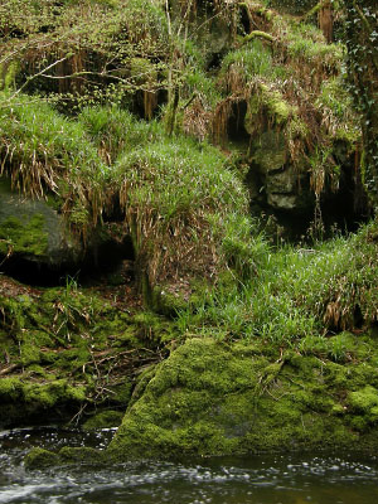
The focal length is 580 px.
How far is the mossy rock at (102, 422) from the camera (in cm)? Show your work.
Endpoints: (81, 424), (122, 418)
Actual size ≈ 35.7 cm
Size in pixels = √((122 - 81)² + (424 - 418)²) = 41 px
Distance = focal length · actual size / size in pixels = 580 · 35.7 / 41 = 505.0 cm
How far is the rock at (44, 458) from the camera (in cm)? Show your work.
Endpoints: (24, 459), (59, 457)
Actual size ≈ 25.3 cm
Size in pixels = √((59 - 24)² + (459 - 457)²) = 35 px
Distance = focal length · actual size / size in pixels = 580 · 25.3 / 35 = 419.3 cm
